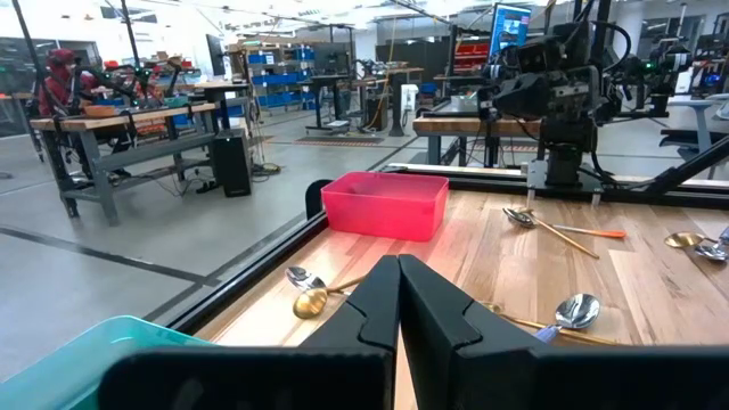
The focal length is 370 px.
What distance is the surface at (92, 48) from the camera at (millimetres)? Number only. 4194
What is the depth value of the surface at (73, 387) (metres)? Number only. 0.267
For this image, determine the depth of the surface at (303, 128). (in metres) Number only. 6.199
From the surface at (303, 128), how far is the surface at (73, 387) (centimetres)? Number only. 617.2
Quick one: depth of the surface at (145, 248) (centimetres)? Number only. 260.1
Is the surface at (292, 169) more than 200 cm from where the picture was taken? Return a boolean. true
